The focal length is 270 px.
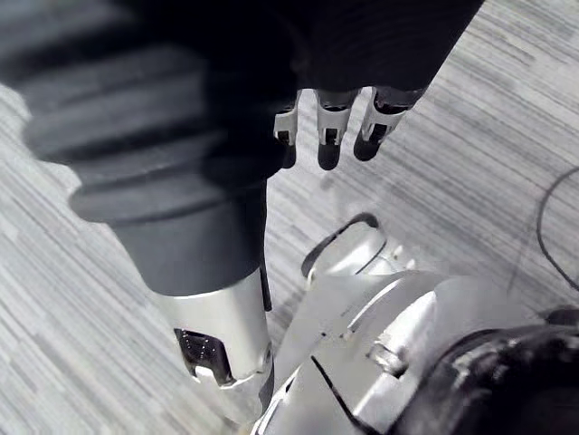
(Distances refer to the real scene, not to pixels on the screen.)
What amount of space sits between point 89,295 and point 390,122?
843mm

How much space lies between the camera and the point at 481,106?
1.747 ft

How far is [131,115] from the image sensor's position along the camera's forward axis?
0.124 ft

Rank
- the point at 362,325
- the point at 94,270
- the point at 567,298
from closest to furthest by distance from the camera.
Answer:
the point at 362,325 → the point at 567,298 → the point at 94,270

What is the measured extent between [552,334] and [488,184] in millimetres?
534

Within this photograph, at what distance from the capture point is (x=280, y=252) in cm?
61.1

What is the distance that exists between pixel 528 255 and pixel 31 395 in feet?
4.121

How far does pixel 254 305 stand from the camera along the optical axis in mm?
62

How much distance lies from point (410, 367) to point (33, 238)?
0.989 m

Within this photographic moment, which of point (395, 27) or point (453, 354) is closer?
point (395, 27)

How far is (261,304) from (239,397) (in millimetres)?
27

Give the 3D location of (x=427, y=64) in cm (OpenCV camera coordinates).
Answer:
(3.6, -4.0, 6.8)

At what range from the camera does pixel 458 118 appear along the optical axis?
0.541m

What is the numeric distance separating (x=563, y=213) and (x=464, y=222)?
170 mm

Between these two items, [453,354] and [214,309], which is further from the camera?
[453,354]

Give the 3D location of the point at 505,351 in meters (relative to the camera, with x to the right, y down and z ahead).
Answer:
(0.090, 0.050, 0.108)

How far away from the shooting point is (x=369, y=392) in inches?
5.17

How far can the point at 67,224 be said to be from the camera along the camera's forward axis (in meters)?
0.739

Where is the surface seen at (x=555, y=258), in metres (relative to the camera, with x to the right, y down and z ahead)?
(0.506, 0.061, 0.494)

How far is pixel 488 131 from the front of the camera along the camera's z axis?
0.528 meters

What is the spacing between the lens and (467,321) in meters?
0.137

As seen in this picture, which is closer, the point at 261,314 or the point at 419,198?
the point at 261,314

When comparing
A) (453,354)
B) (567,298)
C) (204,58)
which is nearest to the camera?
(204,58)
